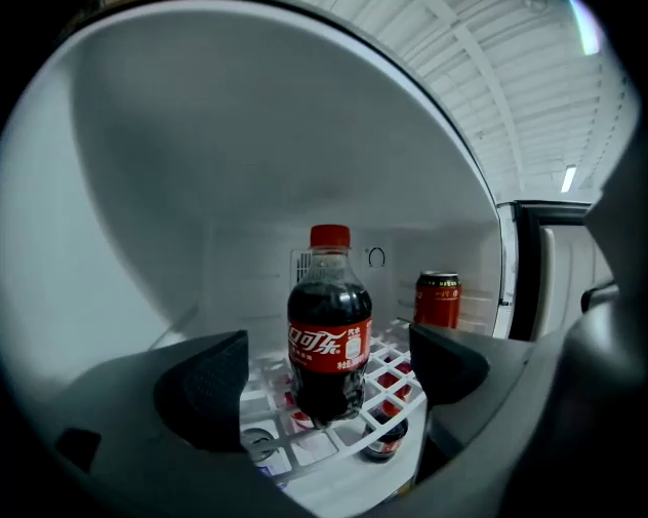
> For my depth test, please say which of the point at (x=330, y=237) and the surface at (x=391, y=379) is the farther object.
the surface at (x=391, y=379)
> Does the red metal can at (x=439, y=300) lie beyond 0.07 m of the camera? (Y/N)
Y
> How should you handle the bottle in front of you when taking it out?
Grip it firmly around the middle without squeezing too hard, and keep it upright as you lift it clear of the rack.
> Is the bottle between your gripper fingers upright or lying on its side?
Upright
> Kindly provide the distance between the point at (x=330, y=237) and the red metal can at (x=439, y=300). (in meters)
0.169 m
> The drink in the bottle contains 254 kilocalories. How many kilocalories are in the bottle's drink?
254 kilocalories
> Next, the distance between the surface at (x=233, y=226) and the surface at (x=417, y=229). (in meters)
0.287 m
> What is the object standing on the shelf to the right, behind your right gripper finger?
It is a red drink can with a dark top.
